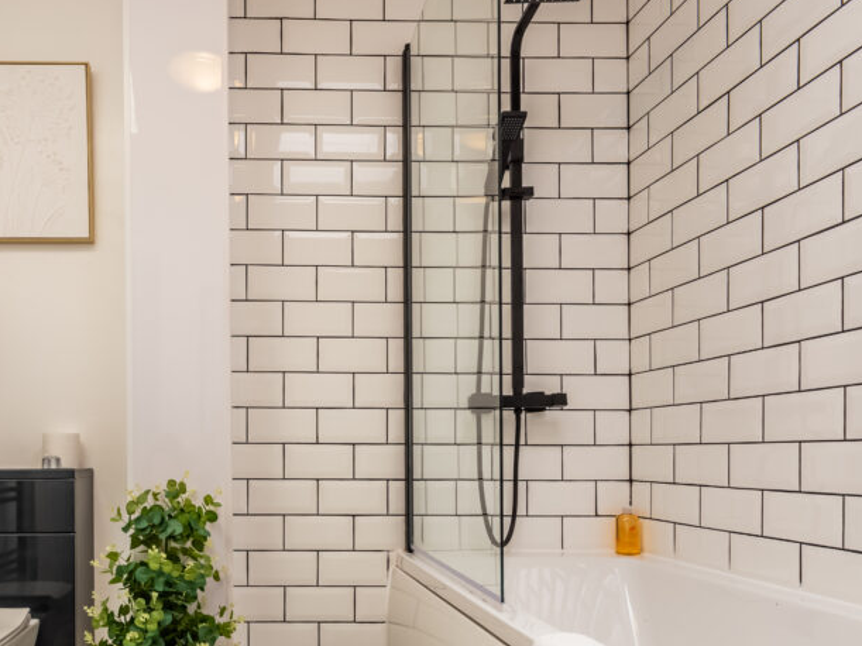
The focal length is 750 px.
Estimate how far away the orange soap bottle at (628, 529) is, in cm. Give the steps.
Edges: (629, 509), (629, 556)
True size ≈ 14.3 cm
Size in the image = 556 − 509 = 47 px
Distance from the camera = focal length × true size / size in the image = 750 × 14.3 / 47 = 228.2 cm
